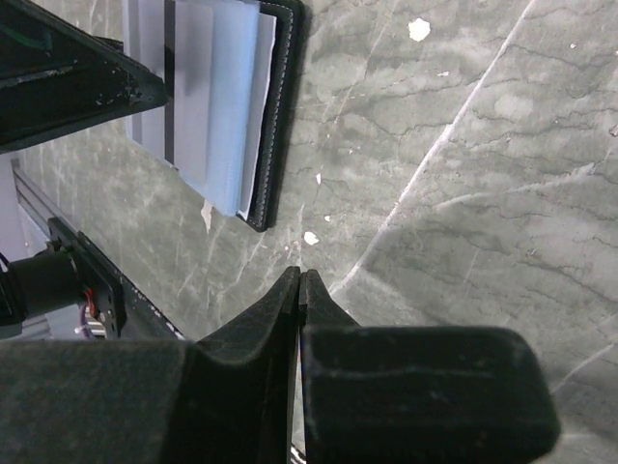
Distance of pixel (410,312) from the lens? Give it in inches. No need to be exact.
Depth: 6 in.
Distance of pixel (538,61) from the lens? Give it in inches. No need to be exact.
Depth: 4 in.
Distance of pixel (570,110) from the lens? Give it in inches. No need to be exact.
Depth: 4 in.
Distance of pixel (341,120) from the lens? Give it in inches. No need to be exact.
Depth: 6 in.
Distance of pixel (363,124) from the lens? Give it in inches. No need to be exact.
Depth: 6 in.
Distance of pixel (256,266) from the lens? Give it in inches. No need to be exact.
Depth: 8 in.
